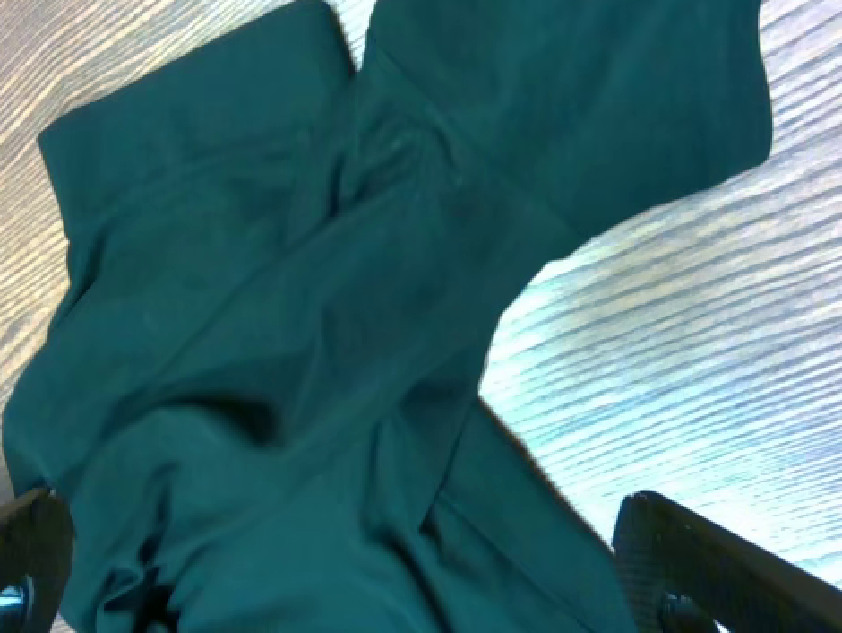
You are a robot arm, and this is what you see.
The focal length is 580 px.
the dark fabric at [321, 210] L/R of the fingertips	left
the dark fabric depth along approach from the gripper tips	22 centimetres
